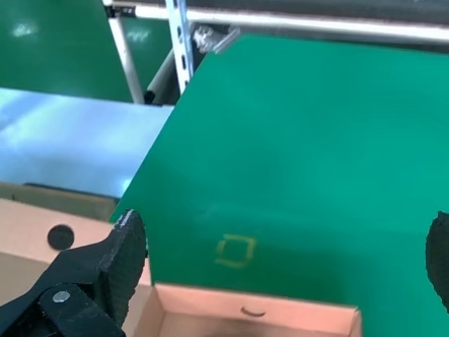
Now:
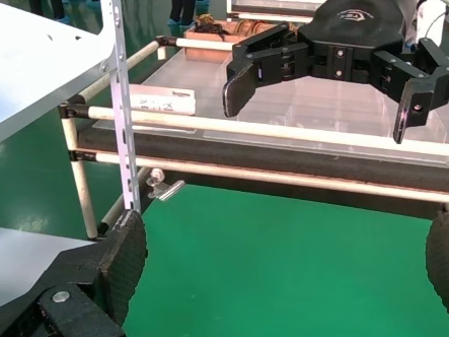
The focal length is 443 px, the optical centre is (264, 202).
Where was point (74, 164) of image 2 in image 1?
[112, 22]
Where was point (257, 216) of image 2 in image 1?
[330, 66]
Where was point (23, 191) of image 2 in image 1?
[63, 65]
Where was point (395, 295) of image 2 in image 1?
out of view
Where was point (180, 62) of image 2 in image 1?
out of view
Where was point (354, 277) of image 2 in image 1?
out of view
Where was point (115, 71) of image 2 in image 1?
out of view
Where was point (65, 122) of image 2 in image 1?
out of view
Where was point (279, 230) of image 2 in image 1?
[356, 81]
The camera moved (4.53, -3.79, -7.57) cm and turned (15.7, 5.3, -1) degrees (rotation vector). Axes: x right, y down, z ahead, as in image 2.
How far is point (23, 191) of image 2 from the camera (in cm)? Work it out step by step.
Same point in image 1: (63, 65)
Lens distortion: small
Corrected for the turn = (63, 65) rotated by (-15.7, -5.3, 1) degrees = (24, 184)
Disparity in y = 184 − 191 = -7 px, too small to triangulate
Depth ≈ 218.3 cm
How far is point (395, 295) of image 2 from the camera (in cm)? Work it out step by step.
Same point in image 1: out of view, so can't triangulate
Depth ≈ 60.3 cm
